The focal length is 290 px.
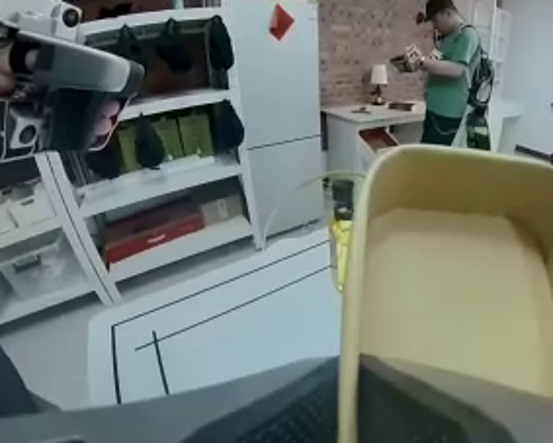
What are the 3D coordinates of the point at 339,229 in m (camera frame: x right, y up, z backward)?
(0.095, -0.012, -0.449)

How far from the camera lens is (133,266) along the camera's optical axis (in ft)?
5.761

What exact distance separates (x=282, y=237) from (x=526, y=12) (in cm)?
406.9

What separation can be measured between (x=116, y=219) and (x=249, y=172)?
1.075 meters

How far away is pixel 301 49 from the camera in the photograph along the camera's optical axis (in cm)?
157.0

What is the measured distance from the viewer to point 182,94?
1.571m

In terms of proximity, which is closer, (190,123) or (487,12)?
(190,123)

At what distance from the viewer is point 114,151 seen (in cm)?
140.2

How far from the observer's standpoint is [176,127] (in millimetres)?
1731

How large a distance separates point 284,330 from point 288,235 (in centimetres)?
166.5

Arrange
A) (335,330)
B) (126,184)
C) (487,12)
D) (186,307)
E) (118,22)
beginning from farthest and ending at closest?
(487,12) → (126,184) → (118,22) → (186,307) → (335,330)

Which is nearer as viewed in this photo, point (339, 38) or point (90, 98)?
point (90, 98)

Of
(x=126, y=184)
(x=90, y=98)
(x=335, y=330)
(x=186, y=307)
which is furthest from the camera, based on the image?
(x=126, y=184)

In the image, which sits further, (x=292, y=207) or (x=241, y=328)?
(x=292, y=207)

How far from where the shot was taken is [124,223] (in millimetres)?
1978

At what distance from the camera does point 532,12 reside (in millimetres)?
2272

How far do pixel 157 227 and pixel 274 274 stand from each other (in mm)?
1491

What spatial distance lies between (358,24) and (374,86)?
1.963 feet

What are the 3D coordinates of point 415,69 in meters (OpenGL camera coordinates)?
(0.853, 0.999, -1.619)

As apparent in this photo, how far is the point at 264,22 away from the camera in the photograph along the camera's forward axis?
1.435 metres

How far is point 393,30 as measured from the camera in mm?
2352

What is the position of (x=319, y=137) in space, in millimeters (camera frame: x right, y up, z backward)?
(269, 554, -1885)

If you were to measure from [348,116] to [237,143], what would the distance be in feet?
3.353
